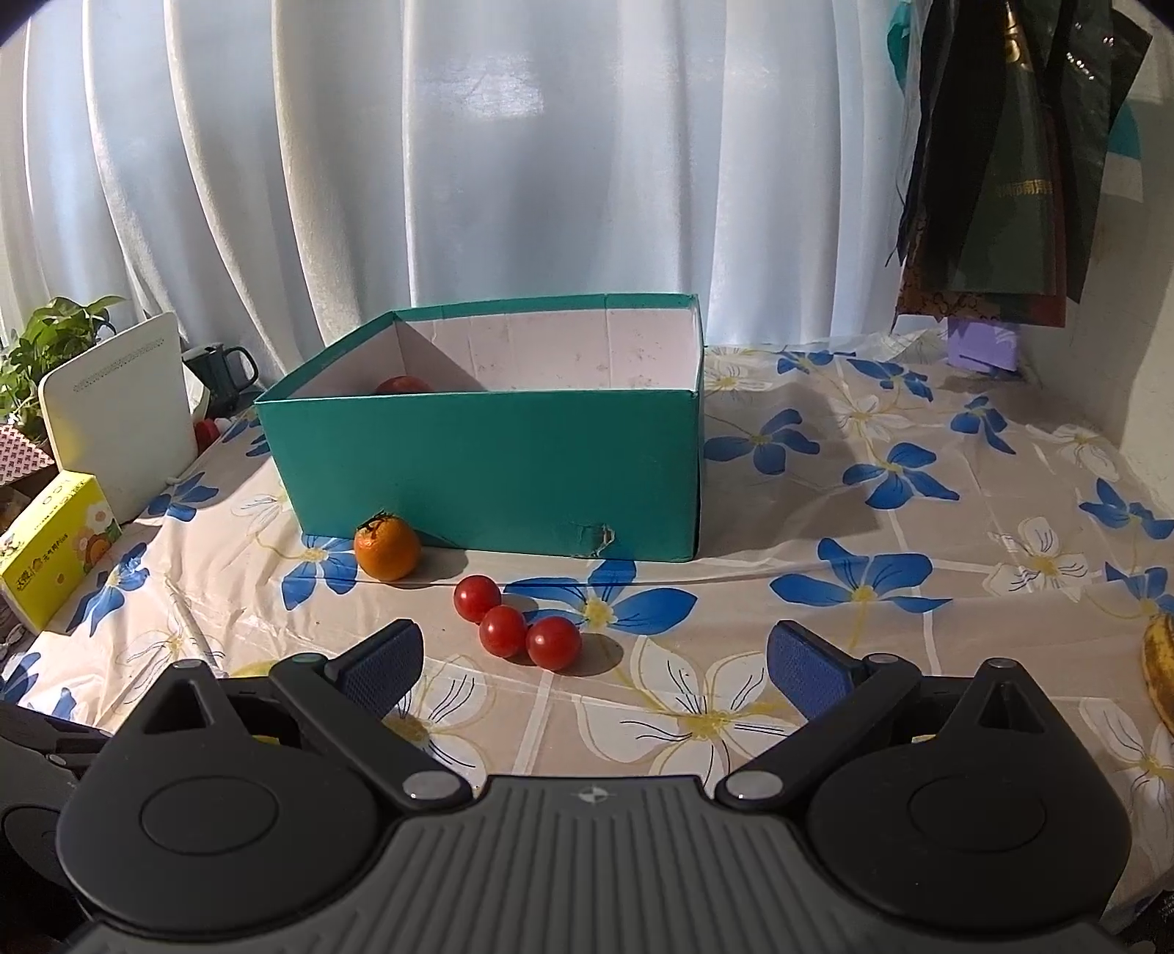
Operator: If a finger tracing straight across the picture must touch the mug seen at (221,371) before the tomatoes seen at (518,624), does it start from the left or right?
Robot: Left
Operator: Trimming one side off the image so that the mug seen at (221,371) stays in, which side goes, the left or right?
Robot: Right
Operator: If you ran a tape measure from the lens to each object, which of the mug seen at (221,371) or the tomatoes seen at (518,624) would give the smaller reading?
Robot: The tomatoes
